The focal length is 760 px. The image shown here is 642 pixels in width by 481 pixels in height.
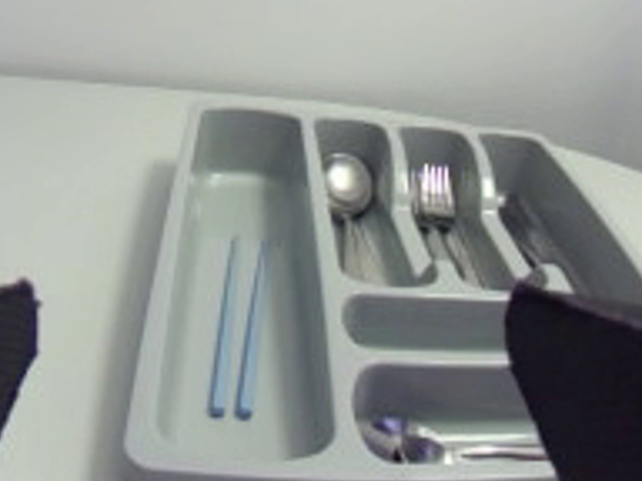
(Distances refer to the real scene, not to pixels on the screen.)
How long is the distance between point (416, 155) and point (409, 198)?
7.3 centimetres

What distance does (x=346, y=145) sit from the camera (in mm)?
587

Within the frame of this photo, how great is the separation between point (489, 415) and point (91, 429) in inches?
7.27

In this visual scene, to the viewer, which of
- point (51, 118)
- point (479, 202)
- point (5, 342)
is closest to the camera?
point (5, 342)

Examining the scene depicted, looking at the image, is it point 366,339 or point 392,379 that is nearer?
point 392,379

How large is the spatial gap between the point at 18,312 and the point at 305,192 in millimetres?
400

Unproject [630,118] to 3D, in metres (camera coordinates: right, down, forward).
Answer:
(0.391, -0.142, 0.896)

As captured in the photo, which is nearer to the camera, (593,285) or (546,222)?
(593,285)

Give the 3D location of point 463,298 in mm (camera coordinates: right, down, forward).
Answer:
(73, 32, 391)

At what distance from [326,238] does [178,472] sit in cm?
18.0

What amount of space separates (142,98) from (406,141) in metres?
0.295

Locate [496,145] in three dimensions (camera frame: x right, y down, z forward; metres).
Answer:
(0.141, -0.074, 0.597)

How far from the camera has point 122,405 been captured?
349 millimetres

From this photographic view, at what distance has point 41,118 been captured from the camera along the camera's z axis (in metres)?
0.650

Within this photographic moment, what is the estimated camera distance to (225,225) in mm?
524

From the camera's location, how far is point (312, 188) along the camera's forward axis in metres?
0.470

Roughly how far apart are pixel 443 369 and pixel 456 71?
0.556 m

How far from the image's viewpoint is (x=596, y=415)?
0.082 meters

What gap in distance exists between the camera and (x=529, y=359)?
0.320 feet

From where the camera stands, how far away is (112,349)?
38.5 centimetres

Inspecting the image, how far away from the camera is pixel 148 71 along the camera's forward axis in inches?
30.98

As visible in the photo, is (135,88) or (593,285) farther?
(135,88)

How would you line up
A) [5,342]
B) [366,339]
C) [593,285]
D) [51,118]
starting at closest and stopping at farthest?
[5,342], [366,339], [593,285], [51,118]
